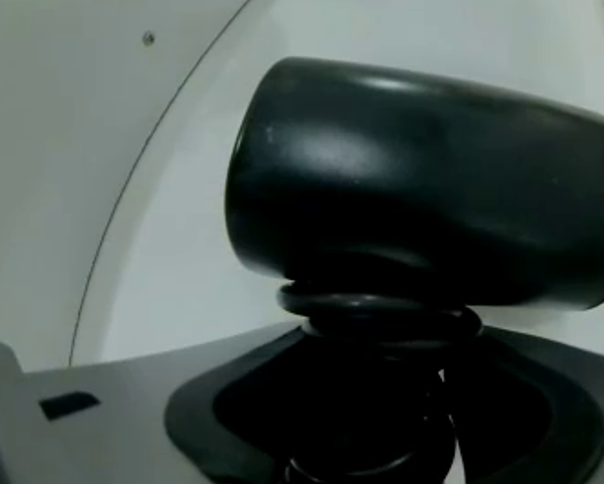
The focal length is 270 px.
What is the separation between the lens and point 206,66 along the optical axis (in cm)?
16.0

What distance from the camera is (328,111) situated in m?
0.07

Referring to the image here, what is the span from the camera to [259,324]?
5.19 inches

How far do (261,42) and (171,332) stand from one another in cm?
17.6

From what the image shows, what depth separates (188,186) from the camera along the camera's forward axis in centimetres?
15.0

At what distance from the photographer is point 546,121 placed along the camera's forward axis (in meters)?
0.05

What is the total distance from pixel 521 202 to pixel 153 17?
18.9 cm

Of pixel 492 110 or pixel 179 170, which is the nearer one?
pixel 492 110

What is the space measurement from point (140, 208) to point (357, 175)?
141 millimetres

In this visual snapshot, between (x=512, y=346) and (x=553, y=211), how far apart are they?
4.2 centimetres

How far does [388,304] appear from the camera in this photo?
7.4 cm

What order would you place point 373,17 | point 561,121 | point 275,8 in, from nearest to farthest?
point 561,121
point 373,17
point 275,8

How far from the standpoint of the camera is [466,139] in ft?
0.18

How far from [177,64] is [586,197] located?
0.21 meters

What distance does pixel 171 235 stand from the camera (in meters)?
0.15

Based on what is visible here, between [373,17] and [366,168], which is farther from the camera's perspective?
[373,17]

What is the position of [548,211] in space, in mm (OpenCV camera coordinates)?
(60, -5, 50)

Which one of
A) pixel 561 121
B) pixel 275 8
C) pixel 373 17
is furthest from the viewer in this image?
pixel 275 8

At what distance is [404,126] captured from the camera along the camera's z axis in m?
0.06

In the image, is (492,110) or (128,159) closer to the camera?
(492,110)

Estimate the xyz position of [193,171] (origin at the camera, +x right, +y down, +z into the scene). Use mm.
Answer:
(-61, -36, 150)

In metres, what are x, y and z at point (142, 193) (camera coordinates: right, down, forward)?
(-0.094, -0.024, 0.158)

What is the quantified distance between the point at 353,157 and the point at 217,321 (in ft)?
0.35
